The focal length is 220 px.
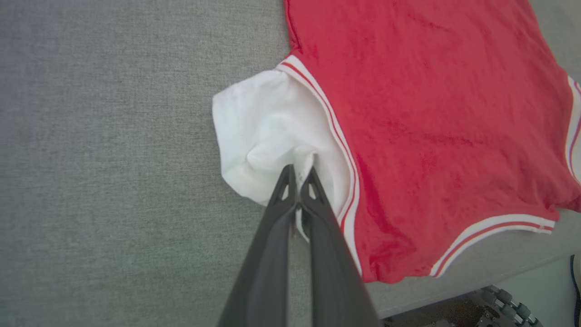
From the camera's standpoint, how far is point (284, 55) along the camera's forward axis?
0.17 metres

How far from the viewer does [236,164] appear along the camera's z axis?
13.8 centimetres

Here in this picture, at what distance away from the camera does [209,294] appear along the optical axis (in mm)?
139

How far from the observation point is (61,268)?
121 millimetres

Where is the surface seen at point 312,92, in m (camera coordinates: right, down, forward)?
(0.014, -0.041, 0.143)

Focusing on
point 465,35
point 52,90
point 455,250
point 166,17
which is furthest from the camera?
point 465,35

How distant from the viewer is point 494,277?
0.629 feet

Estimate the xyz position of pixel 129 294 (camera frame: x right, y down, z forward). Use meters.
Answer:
(-0.097, 0.084, 0.129)

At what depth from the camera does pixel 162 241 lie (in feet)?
0.44

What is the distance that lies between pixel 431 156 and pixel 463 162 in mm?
35

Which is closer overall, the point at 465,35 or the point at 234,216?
the point at 234,216

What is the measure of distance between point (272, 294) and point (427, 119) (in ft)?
0.63

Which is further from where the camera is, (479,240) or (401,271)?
(479,240)

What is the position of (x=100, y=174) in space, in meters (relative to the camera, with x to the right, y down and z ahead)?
(-0.114, 0.011, 0.130)

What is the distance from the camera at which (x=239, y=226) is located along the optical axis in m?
0.15

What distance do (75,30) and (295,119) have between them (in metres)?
0.16

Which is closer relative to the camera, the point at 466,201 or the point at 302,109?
the point at 302,109

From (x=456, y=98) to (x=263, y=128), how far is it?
18.3 cm

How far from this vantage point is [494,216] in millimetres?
191

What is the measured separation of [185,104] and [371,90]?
0.14 meters

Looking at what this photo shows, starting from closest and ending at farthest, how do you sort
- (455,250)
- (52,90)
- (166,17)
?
1. (52,90)
2. (166,17)
3. (455,250)

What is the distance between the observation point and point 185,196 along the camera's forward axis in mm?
139
